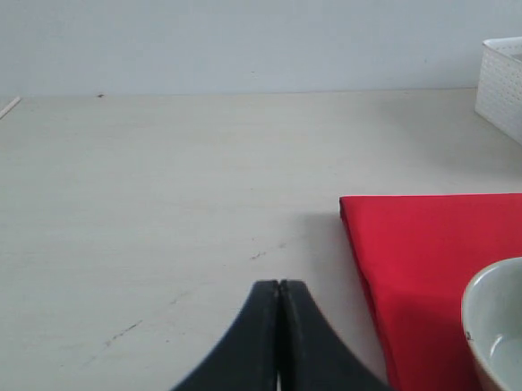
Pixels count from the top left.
Input: How far away along the pointing direction is the bowl seen at (515, 300) from the gripper fingertips (cm)?
Output: 14.1 cm
Input: Should the end effector go left or right so it's aligned with the bowl seen at (515, 300)?
Output: Right
